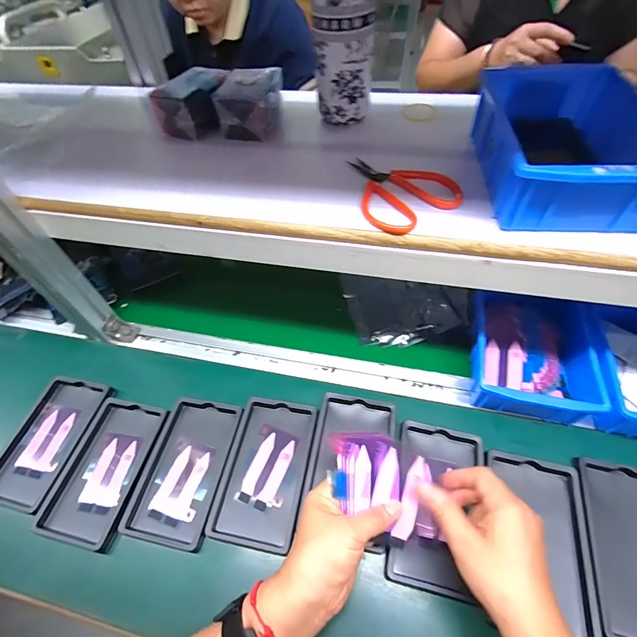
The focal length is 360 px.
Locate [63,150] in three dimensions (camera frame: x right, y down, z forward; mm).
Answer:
(-305, -201, 430)

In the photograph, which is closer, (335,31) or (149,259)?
(335,31)

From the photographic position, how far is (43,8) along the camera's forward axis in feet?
3.567

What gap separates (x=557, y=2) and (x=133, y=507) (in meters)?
1.117

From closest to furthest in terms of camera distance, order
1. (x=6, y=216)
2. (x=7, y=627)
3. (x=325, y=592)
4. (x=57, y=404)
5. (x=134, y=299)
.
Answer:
(x=325, y=592), (x=6, y=216), (x=57, y=404), (x=134, y=299), (x=7, y=627)

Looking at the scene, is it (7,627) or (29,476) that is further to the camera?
(7,627)

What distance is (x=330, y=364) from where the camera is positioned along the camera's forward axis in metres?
0.512

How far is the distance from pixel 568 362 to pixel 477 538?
28.4cm

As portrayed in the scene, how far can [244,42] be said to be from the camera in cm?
80.6

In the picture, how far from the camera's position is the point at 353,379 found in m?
0.502

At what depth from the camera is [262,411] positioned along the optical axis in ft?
1.502

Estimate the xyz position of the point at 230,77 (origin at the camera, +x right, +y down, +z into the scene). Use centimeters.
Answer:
(-10.8, -29.5, 44.0)

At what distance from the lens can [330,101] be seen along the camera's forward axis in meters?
0.423

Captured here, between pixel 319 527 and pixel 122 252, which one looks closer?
pixel 319 527

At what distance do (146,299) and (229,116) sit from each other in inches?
13.42

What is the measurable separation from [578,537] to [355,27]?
0.563 m

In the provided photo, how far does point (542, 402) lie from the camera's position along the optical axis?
1.346ft

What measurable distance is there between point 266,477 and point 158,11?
68.4 cm

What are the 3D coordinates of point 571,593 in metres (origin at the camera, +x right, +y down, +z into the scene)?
(0.243, 0.264, 0.344)

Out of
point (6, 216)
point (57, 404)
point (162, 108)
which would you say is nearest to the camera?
point (6, 216)

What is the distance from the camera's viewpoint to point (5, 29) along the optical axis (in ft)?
3.251

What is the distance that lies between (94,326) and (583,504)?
2.101 feet

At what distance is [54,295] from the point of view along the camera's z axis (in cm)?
45.7
